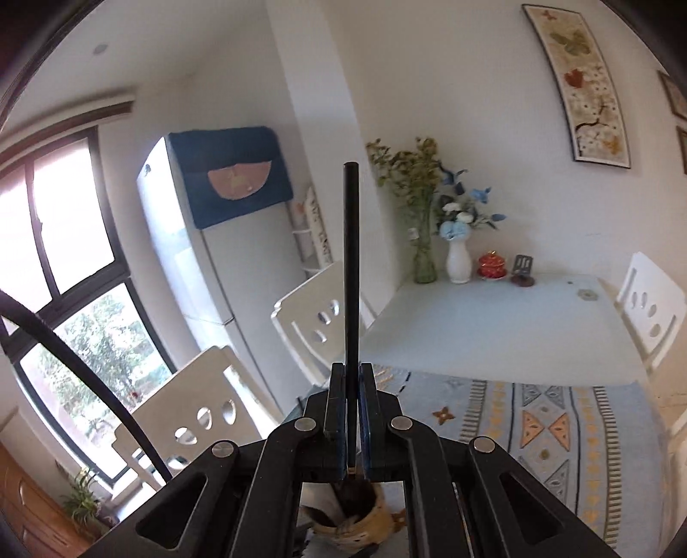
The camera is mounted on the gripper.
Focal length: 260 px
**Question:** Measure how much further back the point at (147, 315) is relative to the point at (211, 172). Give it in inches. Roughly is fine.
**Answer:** ~16 inches.

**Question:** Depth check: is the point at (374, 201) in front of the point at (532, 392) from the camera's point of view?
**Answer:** Nope.

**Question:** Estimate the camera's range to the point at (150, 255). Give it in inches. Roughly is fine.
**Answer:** ~44 inches.

